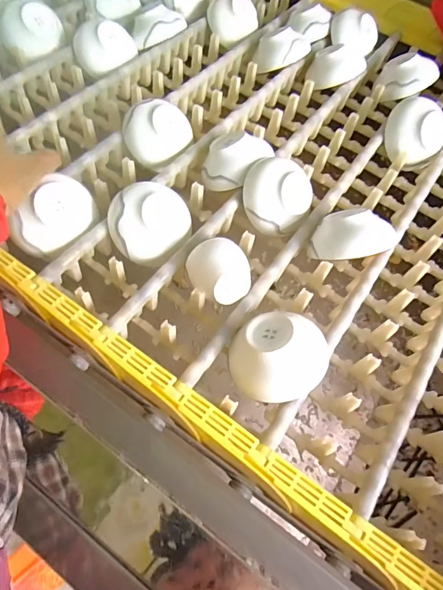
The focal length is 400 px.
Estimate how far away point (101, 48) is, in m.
0.645
